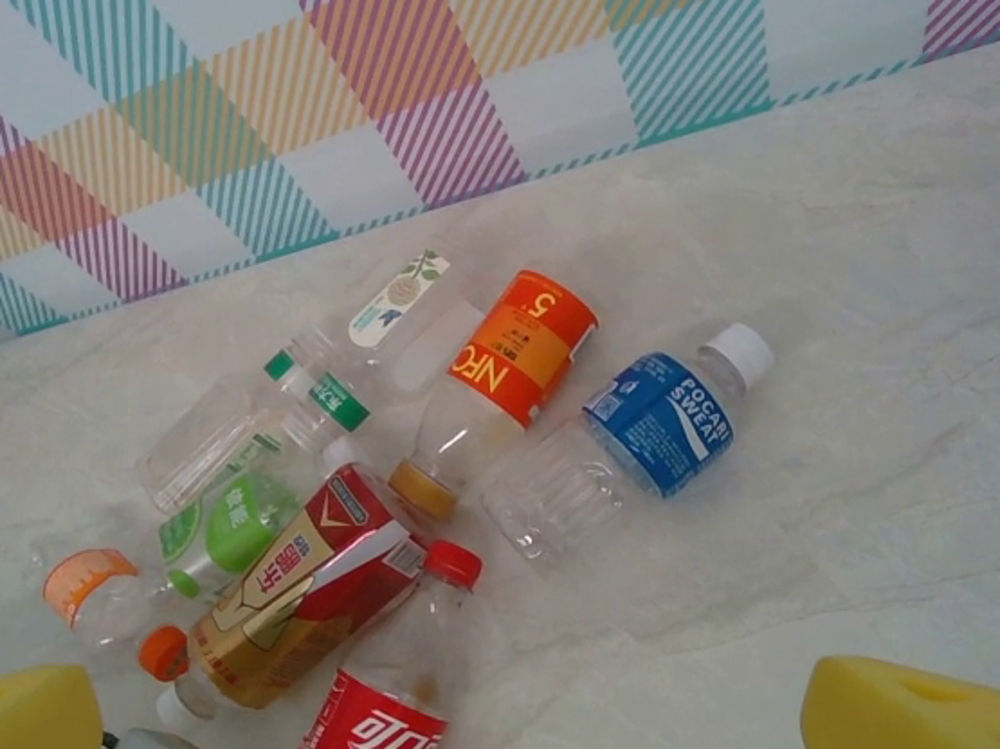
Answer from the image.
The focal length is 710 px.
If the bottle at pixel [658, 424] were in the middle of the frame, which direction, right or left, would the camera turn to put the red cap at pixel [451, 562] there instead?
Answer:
Left.
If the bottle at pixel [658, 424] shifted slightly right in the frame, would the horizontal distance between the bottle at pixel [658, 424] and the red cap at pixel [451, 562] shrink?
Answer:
No.
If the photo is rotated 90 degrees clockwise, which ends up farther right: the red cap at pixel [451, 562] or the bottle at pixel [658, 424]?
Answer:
The bottle.
